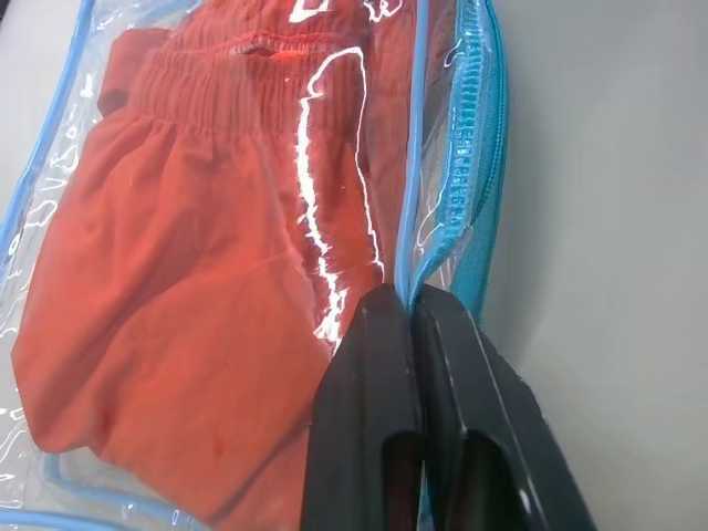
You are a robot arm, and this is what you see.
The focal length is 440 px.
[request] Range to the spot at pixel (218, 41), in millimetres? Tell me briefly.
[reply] The estimated depth of the spot at pixel (218, 41) from the camera is 167 millimetres.
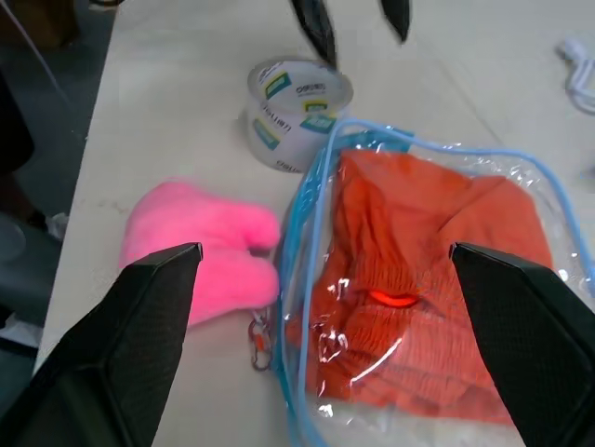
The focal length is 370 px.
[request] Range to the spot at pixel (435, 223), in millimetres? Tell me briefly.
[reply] The estimated depth of the spot at pixel (435, 223) from the camera is 253 millimetres.
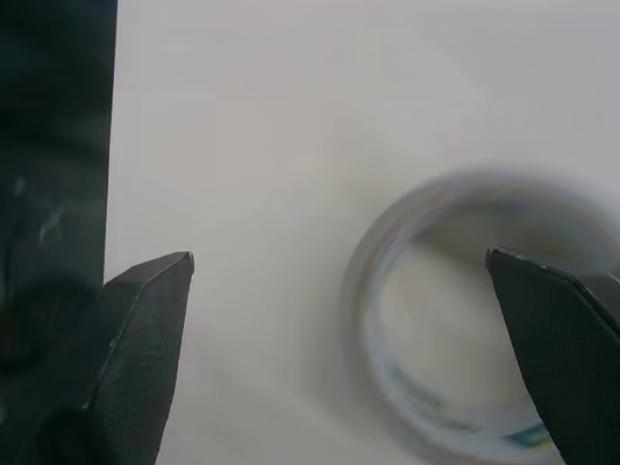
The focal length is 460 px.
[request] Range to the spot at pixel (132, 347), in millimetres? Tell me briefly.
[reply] The estimated depth of the spot at pixel (132, 347) from the camera is 65 millimetres.
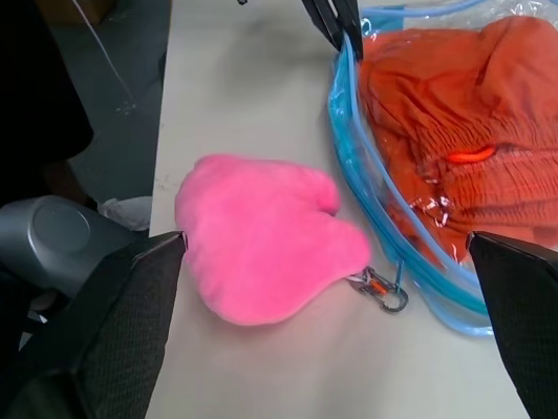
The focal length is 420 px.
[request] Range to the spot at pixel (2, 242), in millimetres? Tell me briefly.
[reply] The estimated depth of the spot at pixel (2, 242) from the camera is 375 millimetres.
